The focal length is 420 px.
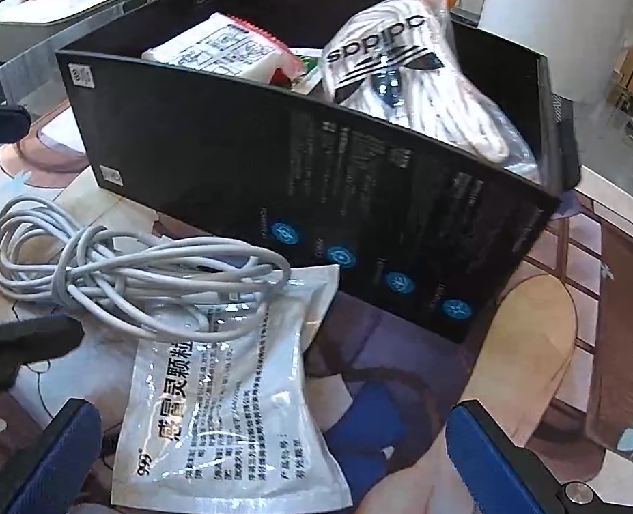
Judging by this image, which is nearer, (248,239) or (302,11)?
(248,239)

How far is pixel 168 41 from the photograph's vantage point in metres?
0.18

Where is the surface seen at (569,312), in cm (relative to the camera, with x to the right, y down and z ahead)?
(11.4, 2.2, 16.2)

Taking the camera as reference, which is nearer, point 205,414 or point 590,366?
point 205,414

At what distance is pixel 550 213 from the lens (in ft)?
0.31

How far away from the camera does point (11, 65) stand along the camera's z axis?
29.0 centimetres

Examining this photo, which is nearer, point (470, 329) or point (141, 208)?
point (470, 329)

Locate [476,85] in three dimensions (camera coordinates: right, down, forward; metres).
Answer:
(0.081, -0.085, 0.185)

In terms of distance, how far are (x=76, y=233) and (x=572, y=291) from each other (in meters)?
0.21

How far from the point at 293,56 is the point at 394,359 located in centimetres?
13.4

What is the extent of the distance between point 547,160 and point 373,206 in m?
0.05

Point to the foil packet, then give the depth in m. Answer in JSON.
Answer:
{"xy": [235, 417], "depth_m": 0.115}

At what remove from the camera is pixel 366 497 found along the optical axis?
0.11m

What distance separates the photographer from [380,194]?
0.382ft

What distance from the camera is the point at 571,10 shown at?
261mm

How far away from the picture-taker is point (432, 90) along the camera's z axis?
0.13 metres

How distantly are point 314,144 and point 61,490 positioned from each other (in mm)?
109

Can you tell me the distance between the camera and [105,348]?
0.432ft
